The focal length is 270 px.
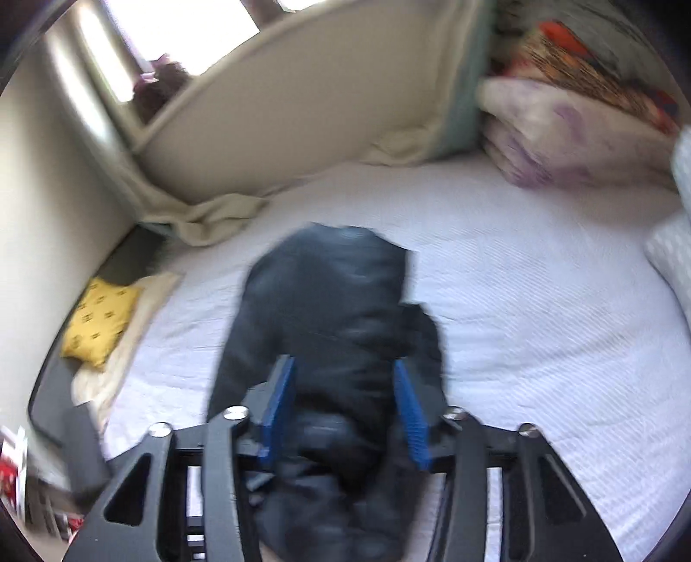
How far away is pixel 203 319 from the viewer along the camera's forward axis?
560 millimetres

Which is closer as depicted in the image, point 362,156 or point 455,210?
point 455,210

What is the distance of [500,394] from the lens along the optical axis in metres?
0.217

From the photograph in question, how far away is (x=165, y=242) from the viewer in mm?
1089

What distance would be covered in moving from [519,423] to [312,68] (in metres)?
0.903

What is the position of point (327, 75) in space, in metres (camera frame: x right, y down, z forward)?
(-0.042, -0.641, 0.583)

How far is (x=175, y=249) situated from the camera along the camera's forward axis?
0.999 meters

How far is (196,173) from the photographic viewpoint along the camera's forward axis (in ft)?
2.801

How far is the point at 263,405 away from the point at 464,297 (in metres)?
0.295

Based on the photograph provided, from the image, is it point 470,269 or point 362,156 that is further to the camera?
point 362,156

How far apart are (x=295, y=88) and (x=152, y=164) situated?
679mm

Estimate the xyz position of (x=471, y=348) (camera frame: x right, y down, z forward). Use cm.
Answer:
(14.2, 5.8, 26.5)

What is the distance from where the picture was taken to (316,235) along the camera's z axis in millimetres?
229

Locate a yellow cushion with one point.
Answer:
[102,316]

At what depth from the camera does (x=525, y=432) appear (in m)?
0.060

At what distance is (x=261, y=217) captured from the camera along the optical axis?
78.6cm

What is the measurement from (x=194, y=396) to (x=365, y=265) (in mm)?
411

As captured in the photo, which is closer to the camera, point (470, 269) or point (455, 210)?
point (470, 269)

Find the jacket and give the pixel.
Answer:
(337, 329)
